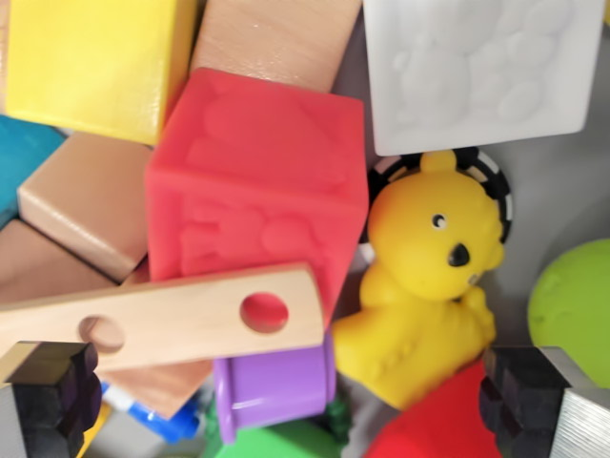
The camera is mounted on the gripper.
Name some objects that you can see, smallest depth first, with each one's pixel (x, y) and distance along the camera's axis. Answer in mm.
red rubber block: [243, 172]; 121 mm
white rubber block: [444, 74]; 127 mm
wooden block: [4, 24]; 131 mm
yellow block: [107, 68]; 132 mm
wooden block: [193, 319]; 137 mm
wooden block: [302, 43]; 145 mm
purple plastic spool: [257, 390]; 156 mm
yellow bear toy: [434, 231]; 157 mm
red rubber block: [448, 423]; 160 mm
wooden block: [88, 197]; 164 mm
green ball: [569, 305]; 165 mm
wooden block: [32, 266]; 172 mm
black and white ring: [472, 161]; 180 mm
wooden block: [164, 388]; 184 mm

